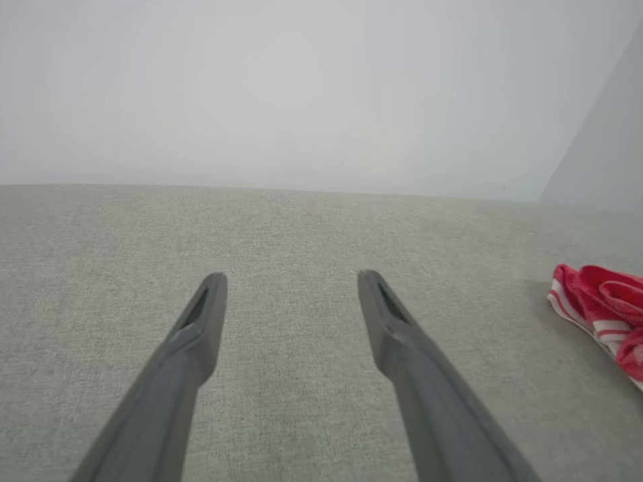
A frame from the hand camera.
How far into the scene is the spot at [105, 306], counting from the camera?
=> 0.205 m.
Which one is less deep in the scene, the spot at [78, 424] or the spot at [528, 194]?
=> The spot at [78, 424].
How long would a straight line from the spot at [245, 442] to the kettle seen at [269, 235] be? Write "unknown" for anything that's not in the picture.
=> unknown
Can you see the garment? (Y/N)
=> Y.
